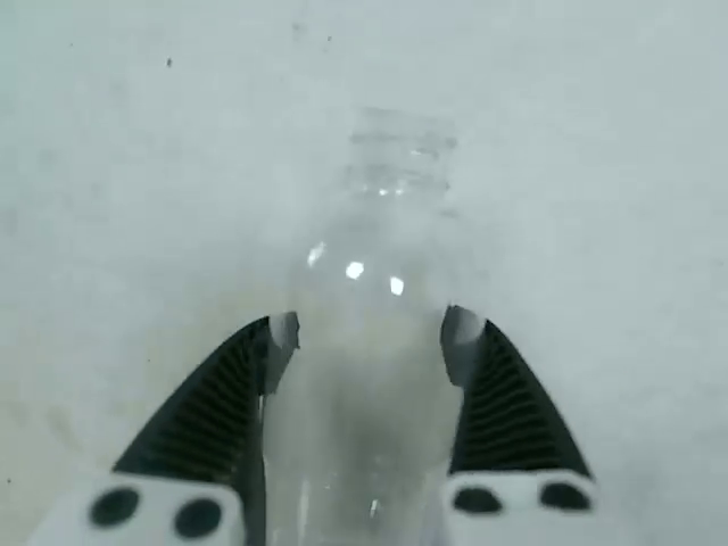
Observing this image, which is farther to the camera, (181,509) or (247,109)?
(247,109)

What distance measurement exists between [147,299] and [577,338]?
127 millimetres

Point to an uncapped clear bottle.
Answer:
(381, 262)

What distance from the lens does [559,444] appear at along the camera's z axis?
0.292 feet

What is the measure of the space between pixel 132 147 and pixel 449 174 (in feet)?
0.30

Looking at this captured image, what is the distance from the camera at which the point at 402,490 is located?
6.24 inches

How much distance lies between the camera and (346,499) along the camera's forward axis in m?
0.16

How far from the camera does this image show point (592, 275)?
0.13 meters

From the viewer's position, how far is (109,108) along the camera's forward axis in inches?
5.90

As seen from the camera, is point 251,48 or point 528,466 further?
point 251,48

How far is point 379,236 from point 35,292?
0.381 feet

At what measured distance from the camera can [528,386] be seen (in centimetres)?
10.3

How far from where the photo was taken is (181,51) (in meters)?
0.14

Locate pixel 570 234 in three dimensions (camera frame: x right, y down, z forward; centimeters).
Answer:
(5.0, -1.0, 13.1)

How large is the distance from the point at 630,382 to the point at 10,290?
0.633ft

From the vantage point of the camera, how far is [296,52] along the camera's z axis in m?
0.14

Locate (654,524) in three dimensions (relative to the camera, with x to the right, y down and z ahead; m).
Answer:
(0.076, 0.069, 0.140)
